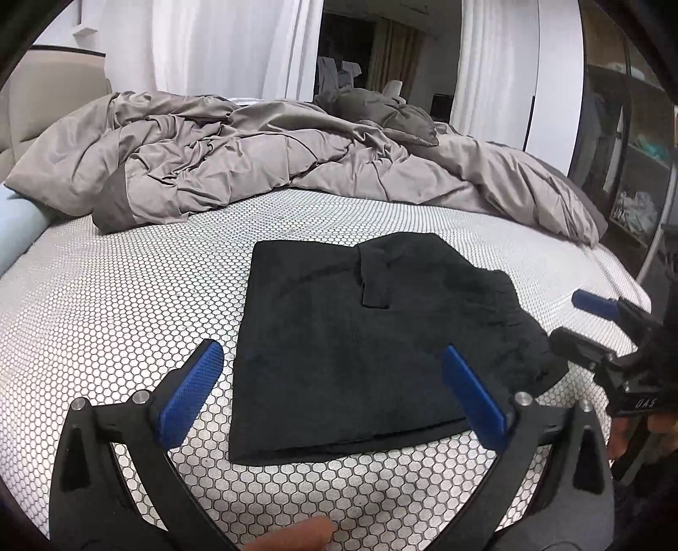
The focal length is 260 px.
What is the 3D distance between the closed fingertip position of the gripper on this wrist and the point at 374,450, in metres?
0.132

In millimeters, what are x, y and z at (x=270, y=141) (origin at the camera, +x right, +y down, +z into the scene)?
(-179, -365, 689)

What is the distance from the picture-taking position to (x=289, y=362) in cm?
23.6

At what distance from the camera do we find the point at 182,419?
2.73 inches

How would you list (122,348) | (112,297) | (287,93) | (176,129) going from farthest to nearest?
(287,93) > (176,129) > (112,297) > (122,348)

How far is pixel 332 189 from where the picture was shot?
0.711m

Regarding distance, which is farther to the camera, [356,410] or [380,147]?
[380,147]

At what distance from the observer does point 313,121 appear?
2.445 ft

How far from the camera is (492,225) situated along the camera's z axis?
2.147 ft

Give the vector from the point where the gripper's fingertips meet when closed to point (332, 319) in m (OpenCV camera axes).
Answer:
(0.000, 0.023, 0.155)

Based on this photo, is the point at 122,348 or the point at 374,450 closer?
the point at 374,450

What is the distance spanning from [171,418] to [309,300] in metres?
0.246

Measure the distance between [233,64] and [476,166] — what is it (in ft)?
6.404

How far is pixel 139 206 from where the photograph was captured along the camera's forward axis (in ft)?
1.621

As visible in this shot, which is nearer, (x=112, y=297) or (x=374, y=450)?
(x=374, y=450)

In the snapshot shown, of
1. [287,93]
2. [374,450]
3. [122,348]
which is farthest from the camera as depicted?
[287,93]

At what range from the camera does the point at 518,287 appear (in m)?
0.400

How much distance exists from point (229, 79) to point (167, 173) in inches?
64.15

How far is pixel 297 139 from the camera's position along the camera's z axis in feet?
2.341

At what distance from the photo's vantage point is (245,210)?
0.604m

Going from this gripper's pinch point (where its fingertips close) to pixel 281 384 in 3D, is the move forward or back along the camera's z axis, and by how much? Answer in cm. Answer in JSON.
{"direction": "forward", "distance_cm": 8.4}

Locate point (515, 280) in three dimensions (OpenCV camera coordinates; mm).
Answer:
(355, 25, 419)

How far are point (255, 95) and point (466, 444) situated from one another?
232.4 centimetres

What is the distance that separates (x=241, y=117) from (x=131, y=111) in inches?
16.39

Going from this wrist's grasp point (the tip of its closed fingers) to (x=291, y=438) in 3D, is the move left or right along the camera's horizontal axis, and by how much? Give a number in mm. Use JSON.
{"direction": "left", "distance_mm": 32}

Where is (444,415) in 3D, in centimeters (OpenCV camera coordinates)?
(10.0, 13.3, 19.3)

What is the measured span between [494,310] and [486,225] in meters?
0.448
